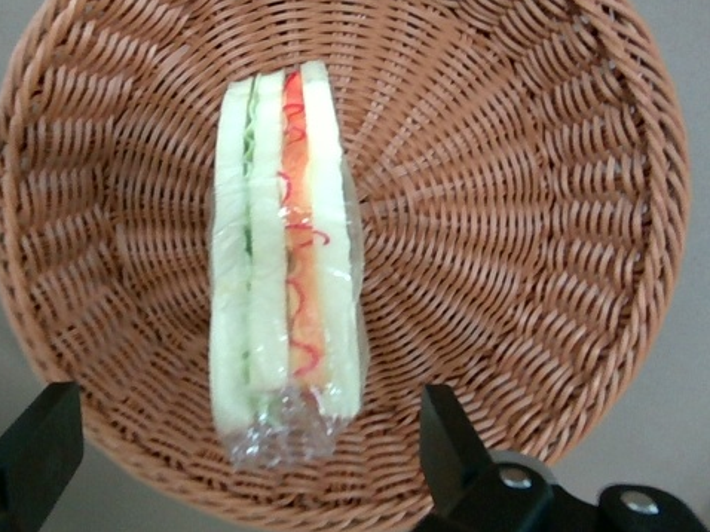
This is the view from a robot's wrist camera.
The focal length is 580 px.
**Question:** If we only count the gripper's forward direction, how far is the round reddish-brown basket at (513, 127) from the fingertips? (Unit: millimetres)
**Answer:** 118 millimetres

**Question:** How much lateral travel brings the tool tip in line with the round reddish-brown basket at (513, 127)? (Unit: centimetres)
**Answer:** 11 centimetres to the right

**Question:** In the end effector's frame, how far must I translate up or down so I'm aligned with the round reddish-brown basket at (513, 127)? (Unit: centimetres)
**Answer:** 7 centimetres up

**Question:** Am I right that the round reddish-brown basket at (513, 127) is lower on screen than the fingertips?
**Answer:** no

